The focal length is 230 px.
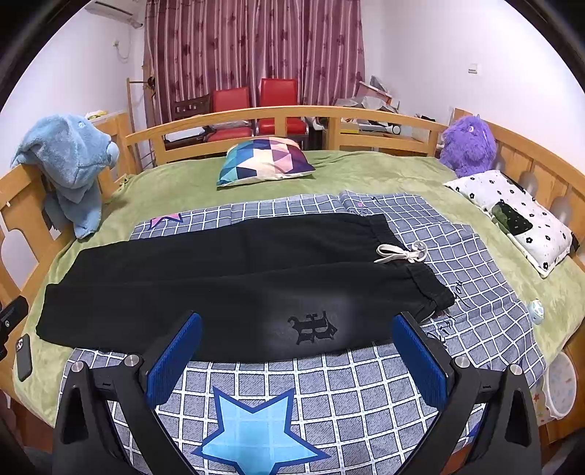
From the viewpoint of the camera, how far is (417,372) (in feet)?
0.253

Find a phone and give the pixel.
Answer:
(22, 356)

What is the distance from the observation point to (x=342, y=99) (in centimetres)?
200.8

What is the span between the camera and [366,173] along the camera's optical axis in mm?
881

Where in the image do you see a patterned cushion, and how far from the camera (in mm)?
(263,160), 790 mm

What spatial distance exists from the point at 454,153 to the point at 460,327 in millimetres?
1103

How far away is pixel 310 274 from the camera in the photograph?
1.295 feet

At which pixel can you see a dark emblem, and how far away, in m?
(312, 326), 0.329 m

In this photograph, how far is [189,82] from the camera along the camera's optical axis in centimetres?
164.3

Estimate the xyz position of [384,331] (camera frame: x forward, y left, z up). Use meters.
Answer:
(0.322, -0.138, -0.130)

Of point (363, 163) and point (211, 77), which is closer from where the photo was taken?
point (363, 163)

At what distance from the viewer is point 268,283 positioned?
386 millimetres

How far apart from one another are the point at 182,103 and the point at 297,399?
2548 millimetres

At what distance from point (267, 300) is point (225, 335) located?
0.089 metres

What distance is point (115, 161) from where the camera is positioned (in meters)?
0.569

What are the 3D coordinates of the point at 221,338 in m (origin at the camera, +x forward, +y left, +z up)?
(0.316, 0.117, -0.138)

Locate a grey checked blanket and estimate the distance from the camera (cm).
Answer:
(366, 387), 26.6 cm

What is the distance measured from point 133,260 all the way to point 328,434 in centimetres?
54.6

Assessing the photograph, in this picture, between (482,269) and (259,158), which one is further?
(259,158)

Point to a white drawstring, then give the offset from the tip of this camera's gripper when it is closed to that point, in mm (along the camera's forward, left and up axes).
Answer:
(400, 252), offset (314, -218, 28)

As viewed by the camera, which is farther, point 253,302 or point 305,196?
point 305,196

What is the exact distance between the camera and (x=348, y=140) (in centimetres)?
107.0
